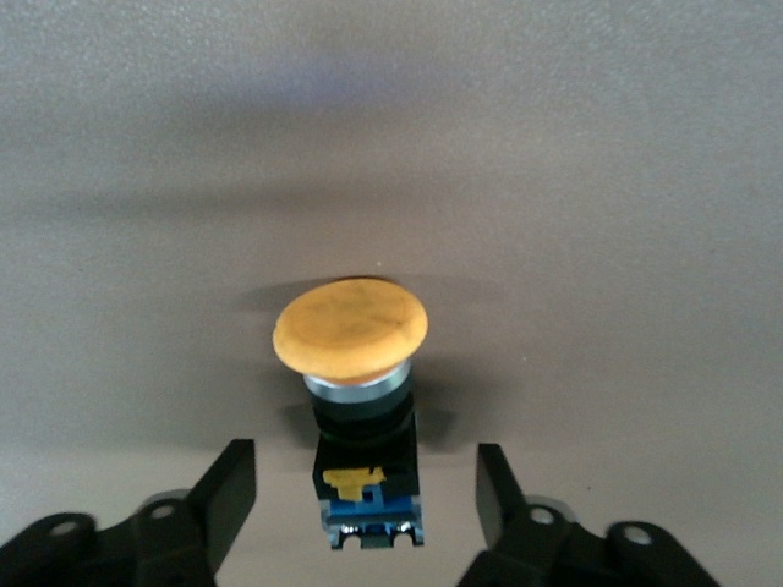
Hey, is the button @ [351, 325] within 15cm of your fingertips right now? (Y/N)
Y.
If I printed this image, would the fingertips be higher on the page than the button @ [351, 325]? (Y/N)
N.
